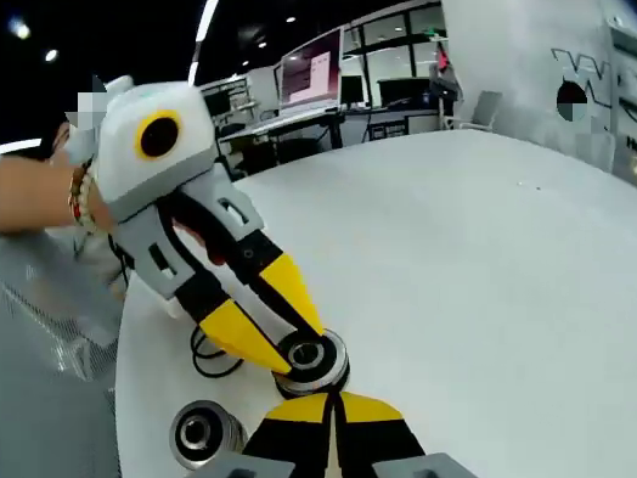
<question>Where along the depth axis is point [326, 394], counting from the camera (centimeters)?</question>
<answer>9.3 centimeters.</answer>
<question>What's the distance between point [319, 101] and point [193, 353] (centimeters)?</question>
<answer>I get 62.2 centimeters.</answer>
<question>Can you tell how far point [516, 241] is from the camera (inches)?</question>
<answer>About 7.7 inches from the camera.</answer>
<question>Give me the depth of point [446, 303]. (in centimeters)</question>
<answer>It's 15.9 centimeters away.</answer>
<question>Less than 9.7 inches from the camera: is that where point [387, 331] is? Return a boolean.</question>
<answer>True</answer>
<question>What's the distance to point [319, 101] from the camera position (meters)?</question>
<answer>About 0.596 meters.</answer>
